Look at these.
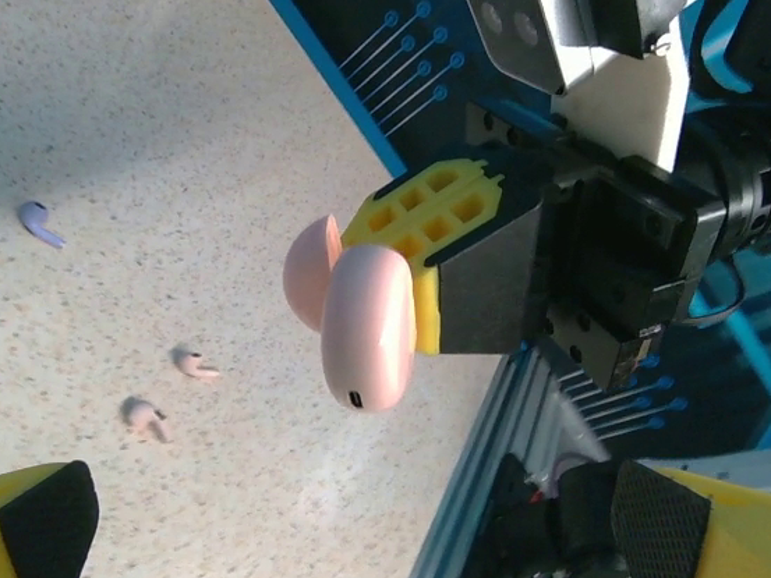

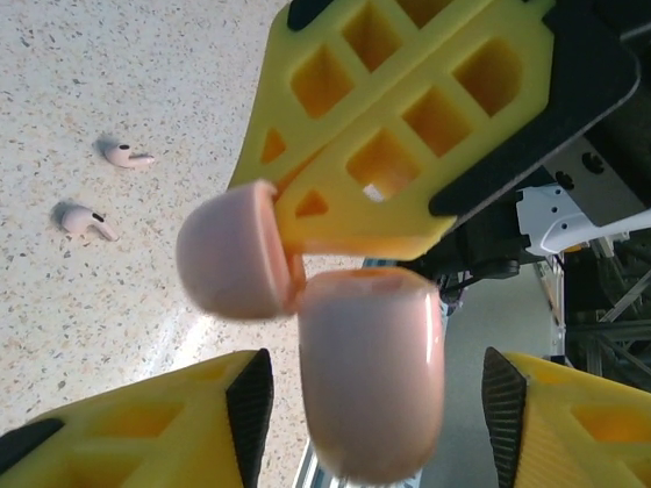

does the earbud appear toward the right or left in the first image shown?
Left.
